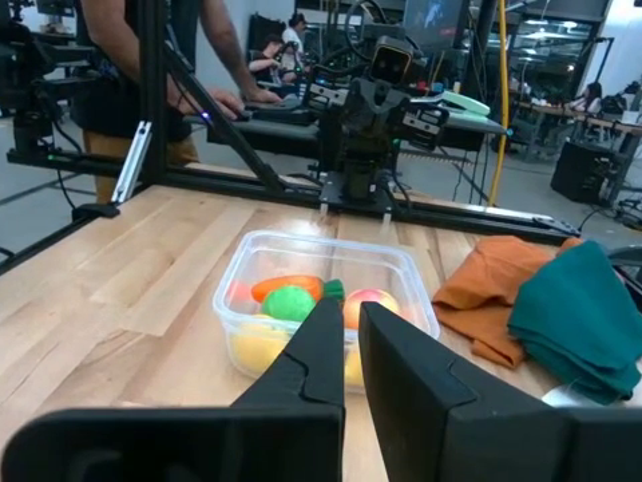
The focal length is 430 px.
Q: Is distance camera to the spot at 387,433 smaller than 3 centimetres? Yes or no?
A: no
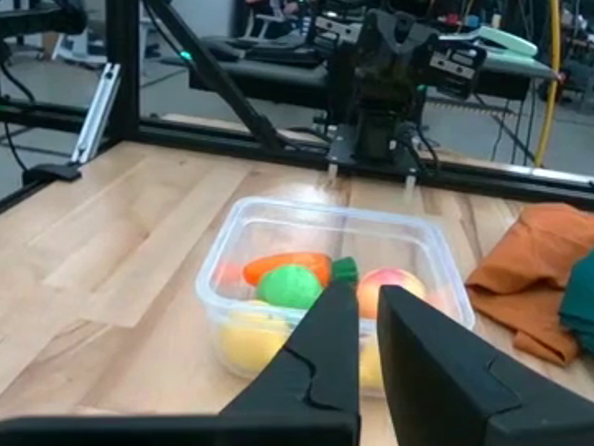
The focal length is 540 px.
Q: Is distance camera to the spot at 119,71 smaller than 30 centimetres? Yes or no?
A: no
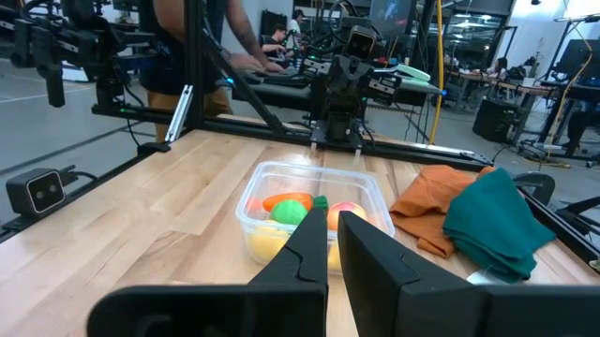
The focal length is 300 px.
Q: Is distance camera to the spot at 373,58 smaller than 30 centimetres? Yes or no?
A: no
